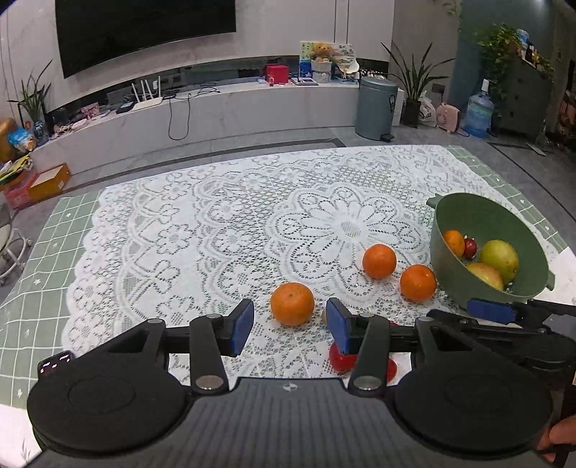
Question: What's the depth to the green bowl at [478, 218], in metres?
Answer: Roughly 0.355 metres.

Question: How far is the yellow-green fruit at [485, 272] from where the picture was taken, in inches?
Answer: Roughly 10.5 inches.

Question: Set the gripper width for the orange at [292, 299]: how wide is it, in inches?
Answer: Roughly 1.8 inches.

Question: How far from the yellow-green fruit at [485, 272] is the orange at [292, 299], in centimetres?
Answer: Roughly 24.0 centimetres.

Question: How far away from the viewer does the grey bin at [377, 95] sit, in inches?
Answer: Roughly 56.2 inches.

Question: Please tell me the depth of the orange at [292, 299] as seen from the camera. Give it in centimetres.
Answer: Roughly 27.3 centimetres.

